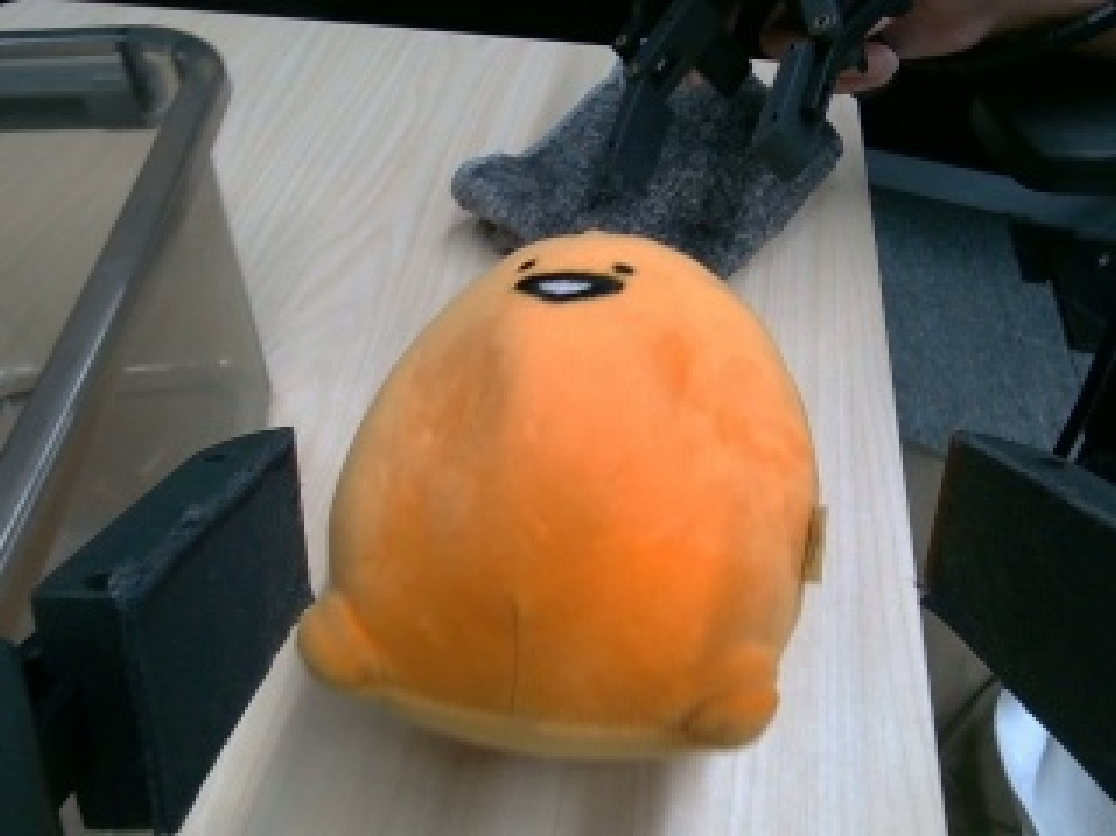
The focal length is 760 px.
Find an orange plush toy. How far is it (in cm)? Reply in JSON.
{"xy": [578, 529], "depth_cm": 15.7}
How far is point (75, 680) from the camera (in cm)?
6.2
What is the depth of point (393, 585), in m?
0.170
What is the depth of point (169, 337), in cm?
20.6
